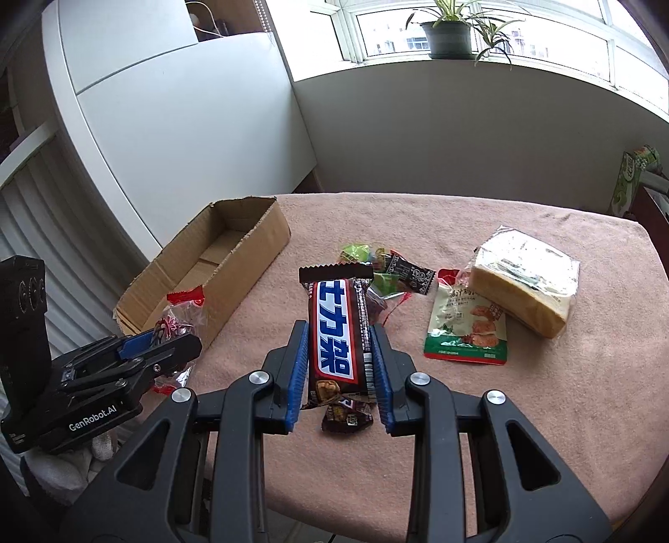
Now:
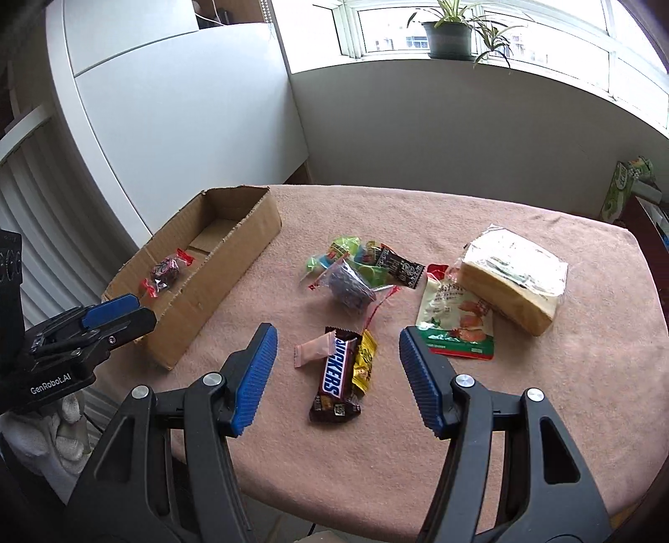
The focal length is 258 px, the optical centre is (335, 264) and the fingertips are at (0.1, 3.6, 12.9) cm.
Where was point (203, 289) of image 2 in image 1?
[214, 301]
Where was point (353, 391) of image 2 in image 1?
[365, 401]
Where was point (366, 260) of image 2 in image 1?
[376, 268]
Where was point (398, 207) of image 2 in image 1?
[407, 212]
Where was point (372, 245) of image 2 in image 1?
[382, 252]
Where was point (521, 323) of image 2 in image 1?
[534, 326]
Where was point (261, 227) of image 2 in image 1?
[270, 237]
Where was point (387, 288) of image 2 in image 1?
[398, 295]
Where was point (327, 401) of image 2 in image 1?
[339, 412]
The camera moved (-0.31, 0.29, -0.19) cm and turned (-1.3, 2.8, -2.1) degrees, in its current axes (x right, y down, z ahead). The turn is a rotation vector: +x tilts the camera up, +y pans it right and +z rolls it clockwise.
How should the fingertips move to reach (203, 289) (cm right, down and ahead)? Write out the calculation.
In image 1: (214, 301)
Lens distortion: too large to triangulate
Depth by eye ~ 25.0 cm
Right of the camera ~ -14.2 cm
Down from the camera ~ 2.8 cm
From the fingertips = (right, down, depth) - fingertips = (-14.2, 2.8, 25.0) - (0.1, 3.6, 12.9) = (-14.3, -0.8, 12.1) cm
Would the fingertips close on that exact spot? no
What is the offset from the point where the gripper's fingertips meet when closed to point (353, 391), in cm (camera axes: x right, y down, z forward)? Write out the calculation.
In image 1: (365, 401)
Lens distortion: too large to triangulate
Depth by eye ~ 18.1 cm
Right of the camera ~ 1.4 cm
Down from the camera ~ 9.8 cm
From the fingertips = (right, down, depth) - fingertips = (1.4, 9.8, 18.1) - (0.1, 3.6, 12.9) = (1.3, 6.2, 5.2) cm
Would the fingertips close on that exact spot? no
